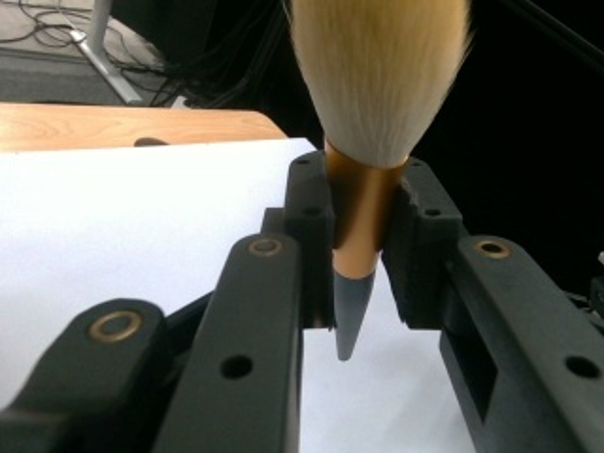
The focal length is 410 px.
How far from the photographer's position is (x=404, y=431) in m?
0.34

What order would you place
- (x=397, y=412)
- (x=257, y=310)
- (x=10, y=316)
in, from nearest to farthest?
(x=257, y=310), (x=10, y=316), (x=397, y=412)

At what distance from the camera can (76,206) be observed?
35.0 cm

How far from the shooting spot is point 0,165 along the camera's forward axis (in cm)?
34.5

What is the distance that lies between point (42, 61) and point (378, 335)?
182.0cm

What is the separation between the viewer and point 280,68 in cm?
153.4

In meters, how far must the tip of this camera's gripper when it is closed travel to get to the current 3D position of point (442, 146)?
1.23

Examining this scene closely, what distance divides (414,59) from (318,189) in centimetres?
3.6

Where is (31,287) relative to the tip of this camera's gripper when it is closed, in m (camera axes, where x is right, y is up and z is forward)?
(-0.191, -0.045, 0.176)

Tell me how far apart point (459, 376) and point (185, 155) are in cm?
44.1

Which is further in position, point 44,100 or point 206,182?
point 44,100

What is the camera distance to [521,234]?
1.17m

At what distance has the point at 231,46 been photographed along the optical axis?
1734 millimetres

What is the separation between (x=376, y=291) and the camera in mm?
461

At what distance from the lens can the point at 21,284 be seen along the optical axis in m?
0.28

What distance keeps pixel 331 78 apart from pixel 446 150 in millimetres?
1254

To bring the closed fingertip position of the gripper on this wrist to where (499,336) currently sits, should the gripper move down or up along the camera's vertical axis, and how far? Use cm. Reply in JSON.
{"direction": "down", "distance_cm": 2.2}

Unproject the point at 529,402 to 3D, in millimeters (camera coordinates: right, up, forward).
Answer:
(30, -24, 52)

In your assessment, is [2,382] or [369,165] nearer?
[369,165]

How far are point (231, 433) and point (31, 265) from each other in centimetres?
30.6

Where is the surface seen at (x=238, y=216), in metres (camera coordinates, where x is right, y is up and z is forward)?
(-0.066, 0.011, 0.441)

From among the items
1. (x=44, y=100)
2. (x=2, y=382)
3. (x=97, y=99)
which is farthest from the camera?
(x=97, y=99)

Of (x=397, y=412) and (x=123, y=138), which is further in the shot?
(x=123, y=138)

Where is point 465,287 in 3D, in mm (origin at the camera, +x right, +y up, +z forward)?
(31, -12, 75)

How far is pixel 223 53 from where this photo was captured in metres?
1.78

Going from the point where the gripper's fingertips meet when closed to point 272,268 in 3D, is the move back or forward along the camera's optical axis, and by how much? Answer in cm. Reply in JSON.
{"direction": "back", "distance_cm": 3.3}

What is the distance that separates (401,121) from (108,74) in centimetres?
197.4
